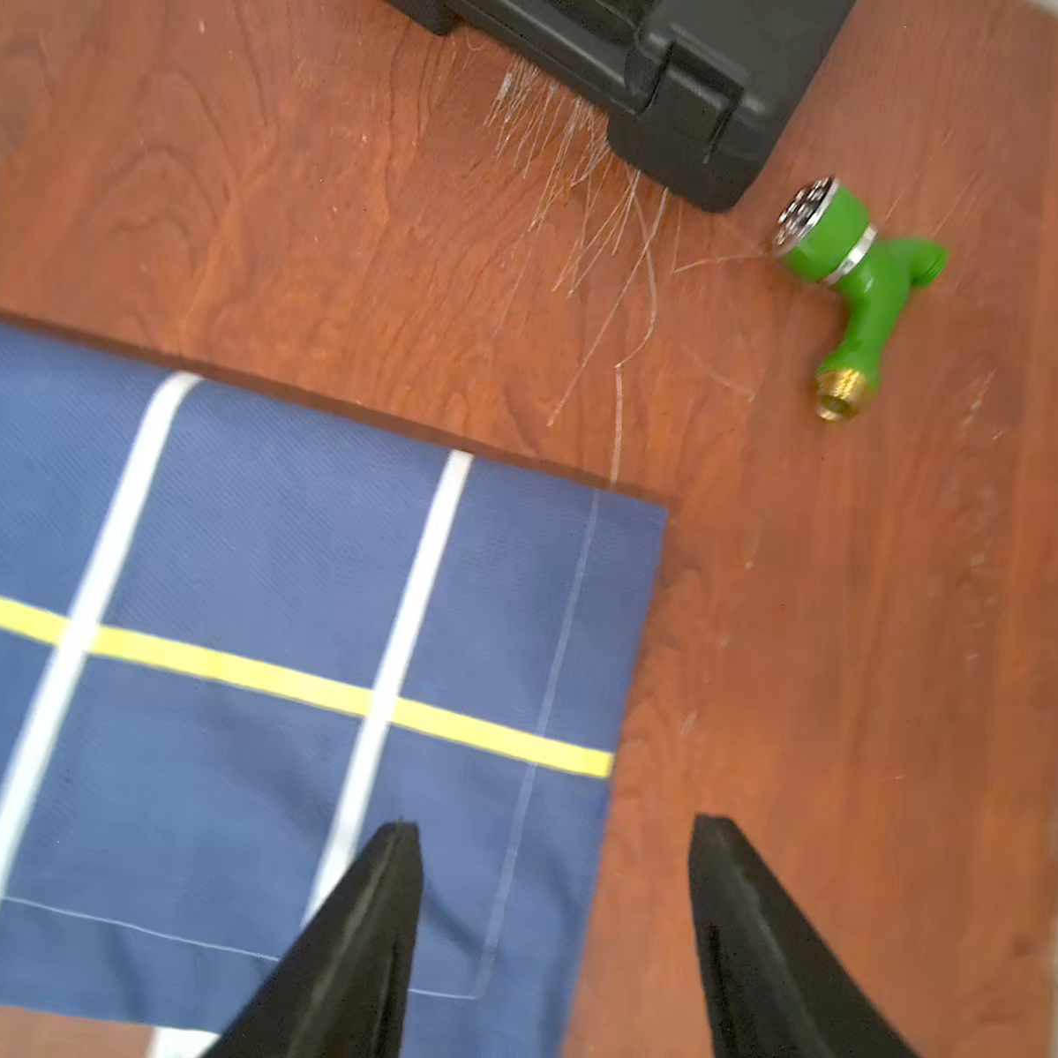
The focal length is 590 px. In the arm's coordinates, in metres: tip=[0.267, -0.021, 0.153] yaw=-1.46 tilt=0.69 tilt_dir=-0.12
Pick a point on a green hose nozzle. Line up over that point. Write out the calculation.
Green hose nozzle: at (854, 275)
Going straight down, the gripper lands at: (502, 741)
Gap right in the picture ≈ 0.164 m
Gap up in the picture ≈ 0.200 m
Picture right, in the arm's axes = (cos(yaw), sin(yaw)) = (cos(-1.46), sin(-1.46)) = (0.111, -0.994)
Picture up, in the arm's axes = (-sin(yaw), cos(yaw)) = (0.994, 0.111)
Move = gap right · picture right + gap up · picture up = 0.164 · (0.111, -0.994) + 0.200 · (0.994, 0.111) = (0.217, -0.141) m
Goal = tip + move = (0.267, -0.021) + (0.217, -0.141) = (0.484, -0.162) m
Length of the move = √(0.217² + (-0.141)²) = 0.259 m
Lined up already (within 0.02 m)? 0.259 ≥ 0.02, so no
